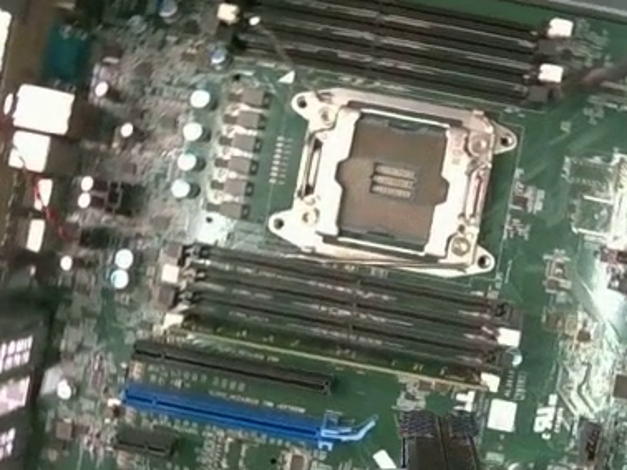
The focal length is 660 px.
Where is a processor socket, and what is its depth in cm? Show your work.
Position in the image: (393, 168)
Edges: (301, 167), (485, 198)
Apparent size = √((485 - 301)² + (198 - 167)²) = 187 px
Actual size ≈ 8.4 cm
Depth = focal length × actual size / apparent size = 660 × 8.4 / 187 = 29.6 cm
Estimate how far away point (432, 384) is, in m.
0.298
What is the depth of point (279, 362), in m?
0.299
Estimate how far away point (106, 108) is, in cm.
30.2
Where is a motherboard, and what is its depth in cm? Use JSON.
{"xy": [342, 206], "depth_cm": 29.7}
